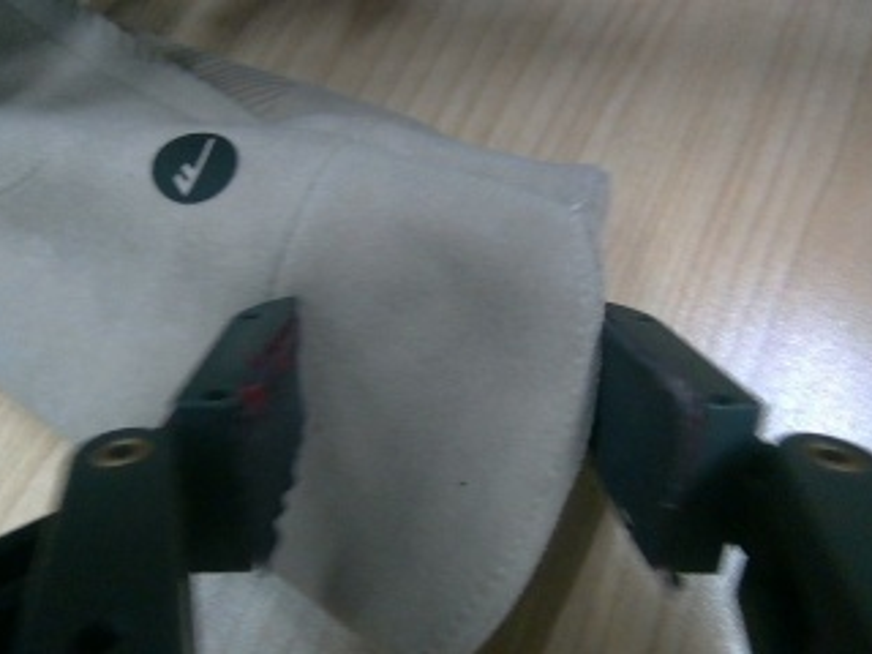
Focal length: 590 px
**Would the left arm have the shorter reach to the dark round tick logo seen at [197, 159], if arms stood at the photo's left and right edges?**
yes

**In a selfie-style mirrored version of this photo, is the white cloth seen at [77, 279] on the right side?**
yes

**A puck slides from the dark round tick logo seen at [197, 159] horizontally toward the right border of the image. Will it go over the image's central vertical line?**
yes

